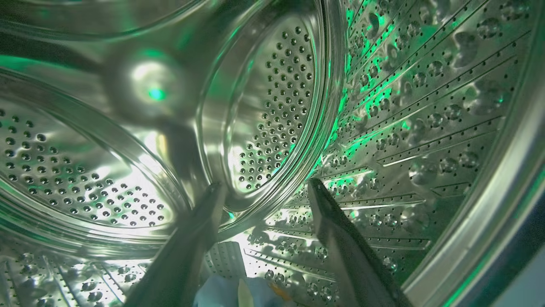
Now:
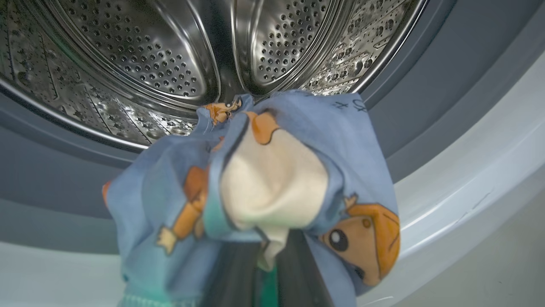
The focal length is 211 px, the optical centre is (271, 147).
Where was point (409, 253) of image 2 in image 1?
out of view
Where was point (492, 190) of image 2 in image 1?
out of view
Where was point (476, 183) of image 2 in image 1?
out of view
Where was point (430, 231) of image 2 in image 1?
out of view
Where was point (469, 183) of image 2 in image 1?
out of view
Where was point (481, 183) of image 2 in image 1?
out of view
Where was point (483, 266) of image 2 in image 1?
out of view
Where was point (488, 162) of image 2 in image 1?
out of view
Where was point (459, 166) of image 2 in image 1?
out of view
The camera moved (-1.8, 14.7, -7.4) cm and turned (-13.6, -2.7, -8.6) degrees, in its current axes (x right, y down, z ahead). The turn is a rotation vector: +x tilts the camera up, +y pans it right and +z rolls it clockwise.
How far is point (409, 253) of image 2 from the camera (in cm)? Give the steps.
Same point in image 1: out of view, so can't triangulate
Depth ≈ 17.0 cm
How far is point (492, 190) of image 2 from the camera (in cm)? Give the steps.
Same point in image 1: out of view, so can't triangulate
Depth ≈ 14.9 cm
